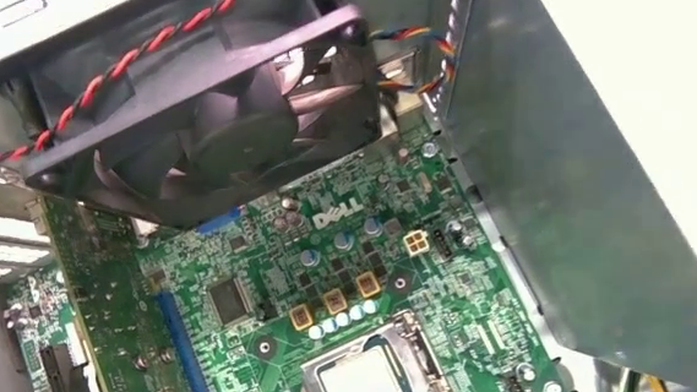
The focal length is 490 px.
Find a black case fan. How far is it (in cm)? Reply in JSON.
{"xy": [262, 97], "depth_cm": 14.3}
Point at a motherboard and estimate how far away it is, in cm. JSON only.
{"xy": [246, 336], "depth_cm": 23.9}
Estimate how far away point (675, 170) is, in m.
0.102
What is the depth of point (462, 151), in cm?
24.4
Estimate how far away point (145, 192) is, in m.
0.162
